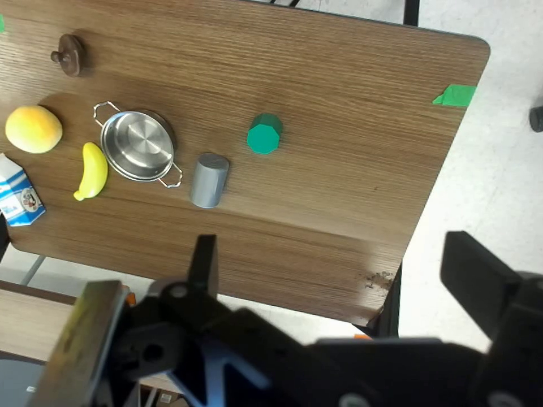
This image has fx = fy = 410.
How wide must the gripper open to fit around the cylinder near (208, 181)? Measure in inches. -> 1.7 in
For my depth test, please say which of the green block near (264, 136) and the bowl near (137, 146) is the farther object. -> The bowl
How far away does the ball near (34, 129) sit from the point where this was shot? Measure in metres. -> 0.543 m
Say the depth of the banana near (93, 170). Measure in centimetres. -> 58.0 cm
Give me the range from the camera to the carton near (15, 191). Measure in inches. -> 24.0 in
